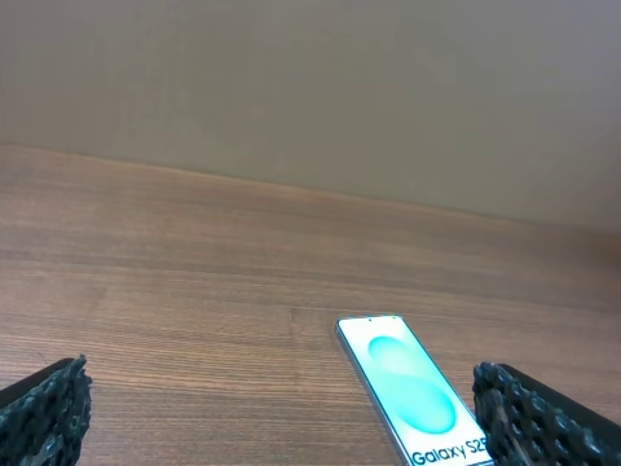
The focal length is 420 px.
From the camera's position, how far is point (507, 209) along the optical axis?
71.5 centimetres

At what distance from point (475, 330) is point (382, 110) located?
0.33m

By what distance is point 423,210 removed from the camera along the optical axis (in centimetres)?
66.4

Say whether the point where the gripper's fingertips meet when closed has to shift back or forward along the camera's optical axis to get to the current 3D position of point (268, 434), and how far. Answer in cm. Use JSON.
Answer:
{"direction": "forward", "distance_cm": 17.8}

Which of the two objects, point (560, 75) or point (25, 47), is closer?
point (25, 47)

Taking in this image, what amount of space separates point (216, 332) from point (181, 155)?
13.25 inches

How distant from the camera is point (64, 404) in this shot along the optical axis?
0.08 meters

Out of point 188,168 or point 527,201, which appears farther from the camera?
point 527,201

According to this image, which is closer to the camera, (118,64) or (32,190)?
(32,190)

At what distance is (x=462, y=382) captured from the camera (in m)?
0.36

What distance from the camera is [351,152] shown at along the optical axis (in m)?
0.63

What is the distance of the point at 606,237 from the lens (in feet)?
2.45

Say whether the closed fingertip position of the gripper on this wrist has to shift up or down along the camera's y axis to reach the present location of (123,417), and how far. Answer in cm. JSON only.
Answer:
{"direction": "down", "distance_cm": 8.3}

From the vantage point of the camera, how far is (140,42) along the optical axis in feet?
1.68

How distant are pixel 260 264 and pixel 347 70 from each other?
0.30m

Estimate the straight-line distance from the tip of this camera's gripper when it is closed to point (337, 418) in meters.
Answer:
0.23

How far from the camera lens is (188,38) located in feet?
1.70

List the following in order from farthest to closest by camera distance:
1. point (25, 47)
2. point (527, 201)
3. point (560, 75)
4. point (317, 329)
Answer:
point (527, 201), point (560, 75), point (25, 47), point (317, 329)

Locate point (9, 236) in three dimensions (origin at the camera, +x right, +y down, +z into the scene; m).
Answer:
(-0.288, 0.003, 0.384)

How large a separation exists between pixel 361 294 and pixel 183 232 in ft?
0.67

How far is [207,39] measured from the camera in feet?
1.72

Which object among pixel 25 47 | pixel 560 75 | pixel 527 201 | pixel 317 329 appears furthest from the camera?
pixel 527 201

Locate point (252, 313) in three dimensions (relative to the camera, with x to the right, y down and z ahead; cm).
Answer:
(-5.1, 7.2, 37.0)

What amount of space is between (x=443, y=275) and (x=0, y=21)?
611 mm

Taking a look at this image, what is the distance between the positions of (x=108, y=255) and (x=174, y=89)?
0.862 feet

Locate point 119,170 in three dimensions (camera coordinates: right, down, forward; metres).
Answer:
(-0.258, -0.085, 0.553)

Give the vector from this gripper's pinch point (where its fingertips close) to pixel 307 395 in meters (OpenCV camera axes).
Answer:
(0.003, 0.086, 0.214)
